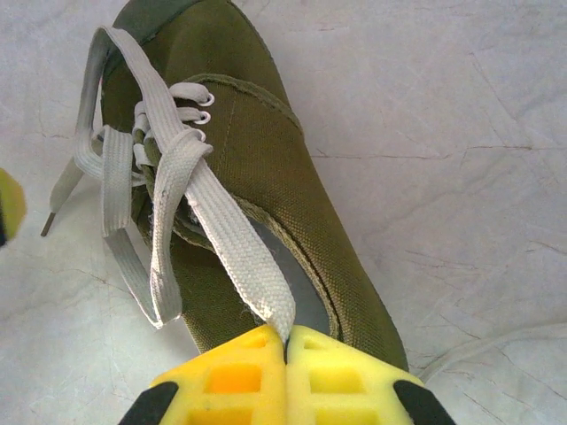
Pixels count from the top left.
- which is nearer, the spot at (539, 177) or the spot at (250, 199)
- The spot at (250, 199).
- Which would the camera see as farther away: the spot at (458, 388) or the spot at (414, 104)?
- The spot at (414, 104).
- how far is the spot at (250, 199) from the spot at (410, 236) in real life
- 0.086 m.
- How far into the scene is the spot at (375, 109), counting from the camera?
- 0.187 m.
